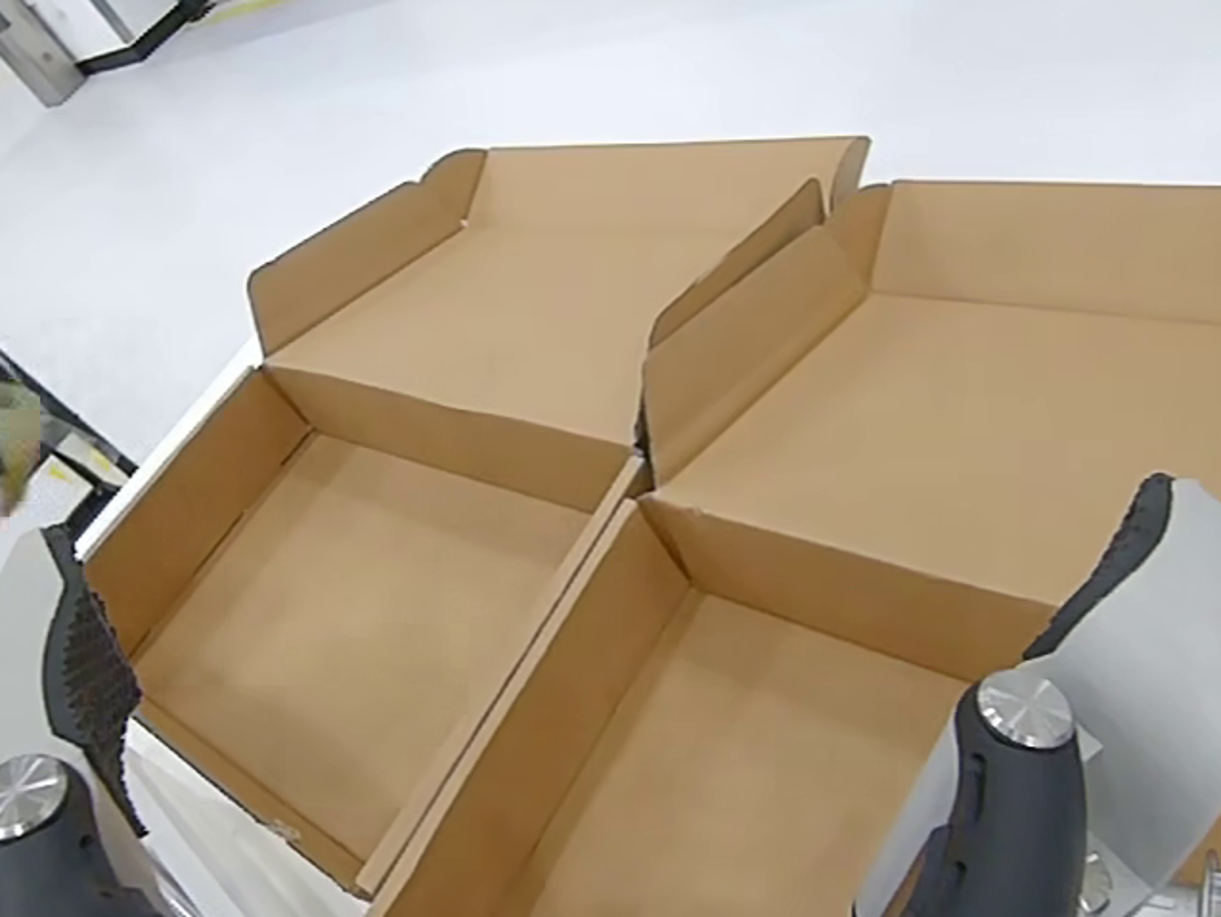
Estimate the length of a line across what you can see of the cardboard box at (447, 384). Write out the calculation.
Actual size ≈ 45.7 cm
Endpoints: (193, 762), (606, 149)
Apparent size = √((606 − 193)² + (762 − 149)²) = 739 px
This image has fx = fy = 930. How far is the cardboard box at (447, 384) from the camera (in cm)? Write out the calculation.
Depth = focal length × actual size / apparent size = 930 × 45.7 / 739 = 57.5 cm
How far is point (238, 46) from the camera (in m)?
3.718
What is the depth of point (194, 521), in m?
0.583
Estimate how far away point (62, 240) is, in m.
3.002
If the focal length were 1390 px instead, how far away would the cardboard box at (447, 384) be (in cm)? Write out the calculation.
Depth = focal length × actual size / apparent size = 1390 × 45.7 / 739 = 86.0 cm
